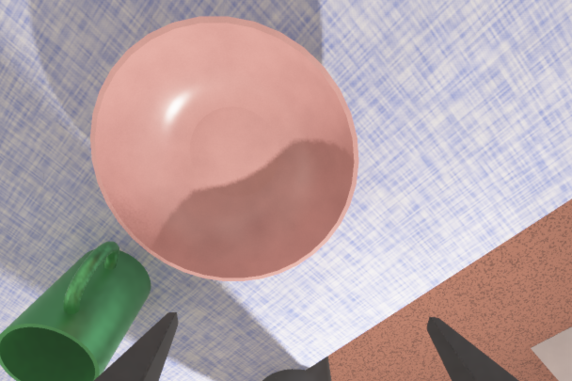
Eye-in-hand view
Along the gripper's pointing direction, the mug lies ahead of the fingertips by 7 centimetres.
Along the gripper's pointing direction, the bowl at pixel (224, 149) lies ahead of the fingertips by 15 centimetres.
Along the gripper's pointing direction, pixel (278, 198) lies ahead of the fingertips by 14 centimetres.
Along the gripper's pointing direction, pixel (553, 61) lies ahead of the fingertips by 15 centimetres.
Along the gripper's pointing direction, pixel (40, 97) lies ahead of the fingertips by 16 centimetres.
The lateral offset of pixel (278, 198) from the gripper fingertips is 1 centimetre to the left.
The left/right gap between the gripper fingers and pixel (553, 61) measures 18 centimetres to the right.
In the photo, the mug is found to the left of the gripper.
